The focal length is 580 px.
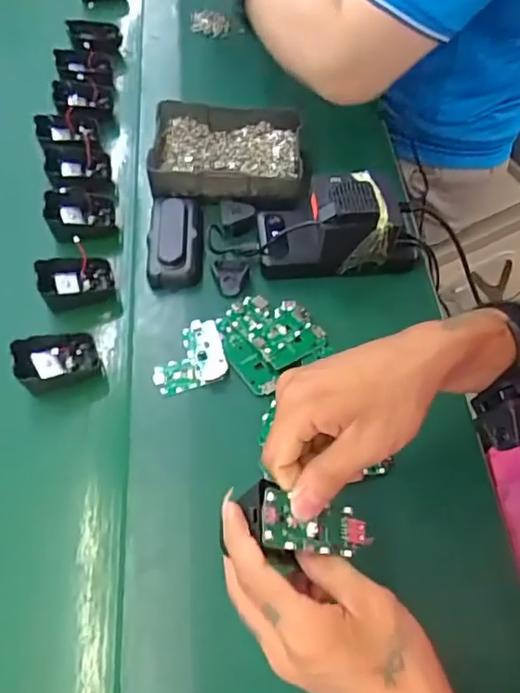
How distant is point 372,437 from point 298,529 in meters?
0.07

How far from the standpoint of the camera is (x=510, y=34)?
2.167 ft

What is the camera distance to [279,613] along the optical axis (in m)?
0.29

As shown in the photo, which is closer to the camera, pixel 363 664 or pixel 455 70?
pixel 363 664

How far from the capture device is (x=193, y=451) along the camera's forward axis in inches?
18.82

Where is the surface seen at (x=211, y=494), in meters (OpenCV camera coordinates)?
(-0.039, 0.118, 0.459)

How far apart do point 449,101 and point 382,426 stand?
565mm

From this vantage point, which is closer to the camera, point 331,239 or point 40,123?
point 331,239

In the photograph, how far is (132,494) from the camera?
1.506 ft

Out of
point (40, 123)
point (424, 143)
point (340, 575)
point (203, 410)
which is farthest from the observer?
point (424, 143)

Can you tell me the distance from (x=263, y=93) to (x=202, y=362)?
21.75 inches

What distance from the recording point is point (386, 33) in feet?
1.95

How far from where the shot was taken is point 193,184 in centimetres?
60.0

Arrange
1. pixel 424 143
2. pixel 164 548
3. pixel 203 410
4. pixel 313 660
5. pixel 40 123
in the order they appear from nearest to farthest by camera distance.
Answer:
pixel 313 660 → pixel 164 548 → pixel 203 410 → pixel 40 123 → pixel 424 143

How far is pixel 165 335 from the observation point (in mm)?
536

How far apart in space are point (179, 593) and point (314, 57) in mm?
521

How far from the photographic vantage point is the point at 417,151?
77.7cm

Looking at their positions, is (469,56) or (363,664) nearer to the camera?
(363,664)

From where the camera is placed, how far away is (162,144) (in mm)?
649

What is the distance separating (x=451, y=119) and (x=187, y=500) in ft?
1.94

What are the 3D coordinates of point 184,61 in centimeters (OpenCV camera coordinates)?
(-11.0, -41.4, 84.7)

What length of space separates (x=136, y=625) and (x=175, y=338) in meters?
0.24

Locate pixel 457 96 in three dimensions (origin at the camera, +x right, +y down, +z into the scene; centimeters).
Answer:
(24.7, -31.3, 71.8)
